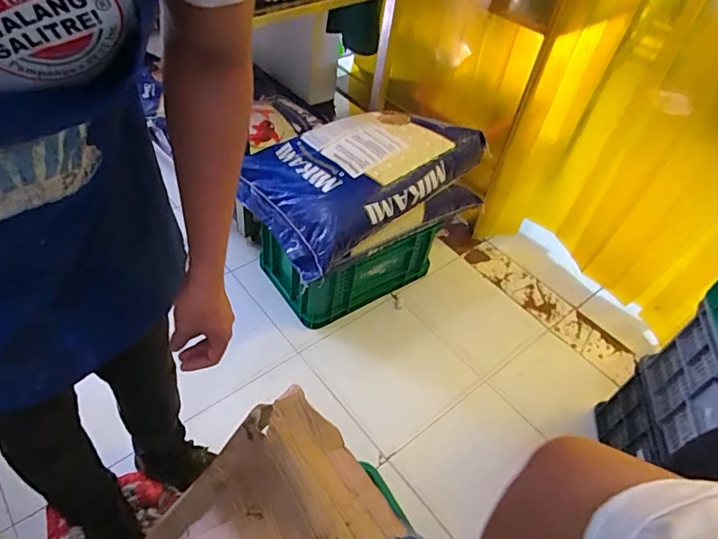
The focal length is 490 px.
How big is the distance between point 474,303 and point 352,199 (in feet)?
2.120

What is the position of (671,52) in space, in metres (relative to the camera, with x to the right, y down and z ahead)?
(0.846, -0.589, 1.386)

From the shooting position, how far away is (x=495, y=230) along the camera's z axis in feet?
5.737

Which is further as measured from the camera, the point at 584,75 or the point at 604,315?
the point at 604,315

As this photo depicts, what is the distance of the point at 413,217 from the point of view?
4.461ft

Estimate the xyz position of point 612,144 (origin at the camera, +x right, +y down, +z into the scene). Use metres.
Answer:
(0.805, -0.400, 1.612)

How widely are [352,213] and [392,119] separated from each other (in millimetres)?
330

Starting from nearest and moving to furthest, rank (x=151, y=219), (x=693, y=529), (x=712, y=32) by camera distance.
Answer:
1. (x=693, y=529)
2. (x=151, y=219)
3. (x=712, y=32)

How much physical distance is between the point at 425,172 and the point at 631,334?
894 mm

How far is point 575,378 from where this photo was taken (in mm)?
1467

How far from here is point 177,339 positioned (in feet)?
2.106

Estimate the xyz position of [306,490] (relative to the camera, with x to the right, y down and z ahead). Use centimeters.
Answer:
(-8.0, 33.5, 73.5)

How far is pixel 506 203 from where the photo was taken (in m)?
1.719

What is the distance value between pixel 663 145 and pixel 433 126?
731 millimetres

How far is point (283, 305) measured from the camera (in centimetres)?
152.4

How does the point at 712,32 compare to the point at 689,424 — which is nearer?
the point at 689,424

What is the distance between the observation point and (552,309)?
162.2 cm

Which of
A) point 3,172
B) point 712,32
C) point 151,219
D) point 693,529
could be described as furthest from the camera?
point 712,32

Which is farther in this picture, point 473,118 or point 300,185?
point 473,118

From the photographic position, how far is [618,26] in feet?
4.173

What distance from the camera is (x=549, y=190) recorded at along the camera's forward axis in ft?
5.669

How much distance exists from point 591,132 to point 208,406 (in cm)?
148.7

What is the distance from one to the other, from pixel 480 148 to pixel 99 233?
1.035 m
